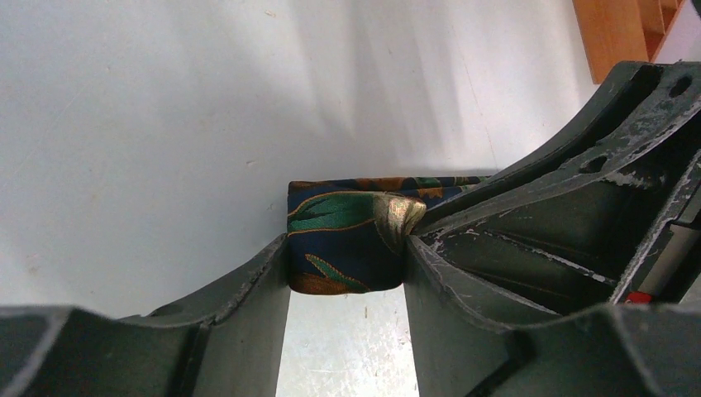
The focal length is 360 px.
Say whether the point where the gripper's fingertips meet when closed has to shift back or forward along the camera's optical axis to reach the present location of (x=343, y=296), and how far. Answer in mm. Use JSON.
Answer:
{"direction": "forward", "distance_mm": 24}

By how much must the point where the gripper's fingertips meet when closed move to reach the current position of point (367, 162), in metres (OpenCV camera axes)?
(0.010, -0.037, 0.034)

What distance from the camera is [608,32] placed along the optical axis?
1.156 ft

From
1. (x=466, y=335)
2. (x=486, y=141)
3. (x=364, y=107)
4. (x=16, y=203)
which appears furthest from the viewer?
(x=486, y=141)

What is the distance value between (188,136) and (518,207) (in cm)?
12.8

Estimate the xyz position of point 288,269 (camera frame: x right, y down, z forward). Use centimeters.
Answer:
(-2.3, 2.4, 12.4)

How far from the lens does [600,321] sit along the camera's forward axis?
0.114 feet

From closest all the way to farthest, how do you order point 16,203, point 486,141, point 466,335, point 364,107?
1. point 466,335
2. point 16,203
3. point 364,107
4. point 486,141

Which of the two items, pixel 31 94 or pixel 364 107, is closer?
pixel 31 94

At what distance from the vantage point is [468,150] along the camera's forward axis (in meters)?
0.239

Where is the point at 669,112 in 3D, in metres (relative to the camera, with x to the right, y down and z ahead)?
(0.102, -0.028, 0.113)

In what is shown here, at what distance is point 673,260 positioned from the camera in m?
0.124

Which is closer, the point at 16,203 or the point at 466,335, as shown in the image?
the point at 466,335

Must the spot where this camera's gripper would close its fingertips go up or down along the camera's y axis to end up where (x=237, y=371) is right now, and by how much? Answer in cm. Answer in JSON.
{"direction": "down", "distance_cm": 1.7}

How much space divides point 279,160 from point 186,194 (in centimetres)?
4.1

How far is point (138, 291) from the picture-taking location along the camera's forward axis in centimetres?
11.9

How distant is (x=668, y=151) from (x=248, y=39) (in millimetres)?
158

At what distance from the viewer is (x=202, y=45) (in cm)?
13.3

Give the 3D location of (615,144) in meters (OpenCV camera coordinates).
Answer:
(0.094, -0.020, 0.126)

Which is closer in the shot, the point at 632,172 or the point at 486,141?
the point at 632,172

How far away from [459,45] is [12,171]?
0.235 metres

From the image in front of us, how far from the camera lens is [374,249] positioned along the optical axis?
126mm

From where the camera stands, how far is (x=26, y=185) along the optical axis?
10.2 cm

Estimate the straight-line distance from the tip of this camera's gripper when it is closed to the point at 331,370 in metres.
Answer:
0.067

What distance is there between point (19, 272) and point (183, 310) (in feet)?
0.228

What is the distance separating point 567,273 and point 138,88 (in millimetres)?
174

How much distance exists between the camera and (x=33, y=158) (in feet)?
0.339
